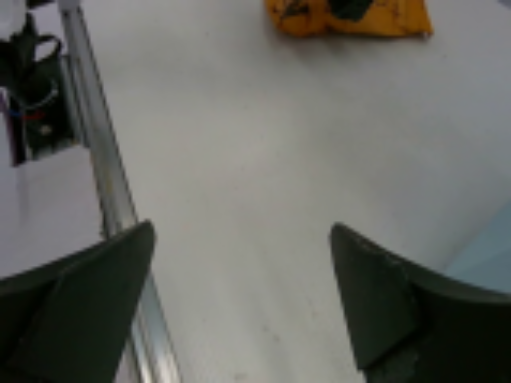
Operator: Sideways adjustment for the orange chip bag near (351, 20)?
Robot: Right 5.6 inches.
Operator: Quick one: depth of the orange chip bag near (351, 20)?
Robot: 17.7 inches.
